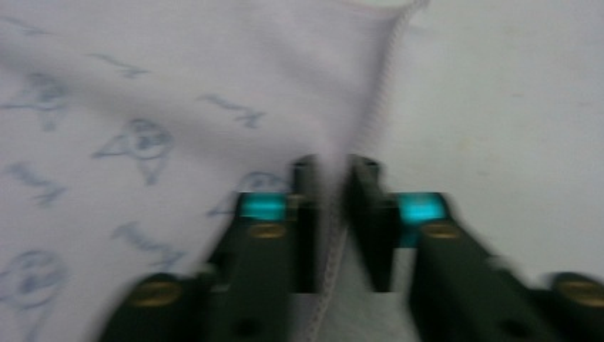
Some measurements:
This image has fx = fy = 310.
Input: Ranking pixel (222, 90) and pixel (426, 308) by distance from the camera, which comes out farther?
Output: Pixel (222, 90).
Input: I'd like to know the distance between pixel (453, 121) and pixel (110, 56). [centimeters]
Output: 15.8 centimetres.
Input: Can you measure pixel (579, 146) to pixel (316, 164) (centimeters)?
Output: 10.3 centimetres.
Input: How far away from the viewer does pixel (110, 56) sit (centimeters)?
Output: 14.7 centimetres.
